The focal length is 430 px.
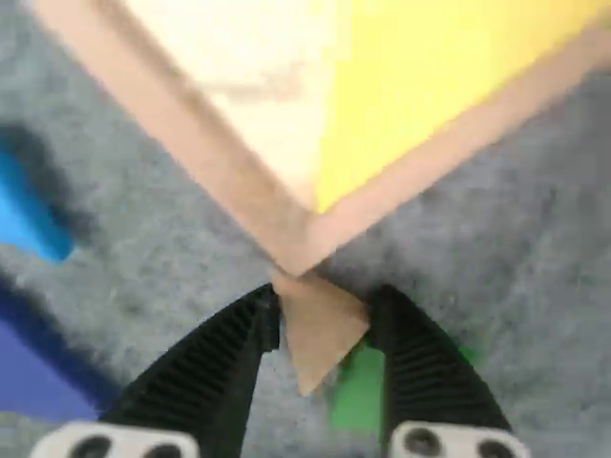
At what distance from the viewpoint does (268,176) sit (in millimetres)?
105

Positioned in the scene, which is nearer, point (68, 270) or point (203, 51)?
point (203, 51)

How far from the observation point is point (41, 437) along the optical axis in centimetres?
14.9

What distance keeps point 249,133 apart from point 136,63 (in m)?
0.028

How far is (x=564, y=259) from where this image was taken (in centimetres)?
11.7

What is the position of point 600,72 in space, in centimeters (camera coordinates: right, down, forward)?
(6.7, -3.4, 9.7)

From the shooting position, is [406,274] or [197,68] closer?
[197,68]

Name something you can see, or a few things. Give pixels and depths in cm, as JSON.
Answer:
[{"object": "blurred tan triangle", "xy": [320, 325], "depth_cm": 12.1}]

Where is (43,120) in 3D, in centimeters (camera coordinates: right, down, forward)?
(-6.1, -2.4, 10.3)

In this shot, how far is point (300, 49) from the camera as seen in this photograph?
93 millimetres

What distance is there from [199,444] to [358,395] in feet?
0.223

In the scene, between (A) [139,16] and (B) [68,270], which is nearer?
(A) [139,16]

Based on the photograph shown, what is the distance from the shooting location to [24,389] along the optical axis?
0.133m

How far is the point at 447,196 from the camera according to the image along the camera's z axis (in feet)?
0.363

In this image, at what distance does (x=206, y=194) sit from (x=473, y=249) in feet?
0.237

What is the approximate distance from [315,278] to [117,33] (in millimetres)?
75

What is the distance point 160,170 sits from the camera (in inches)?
4.26

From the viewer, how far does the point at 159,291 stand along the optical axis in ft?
0.406
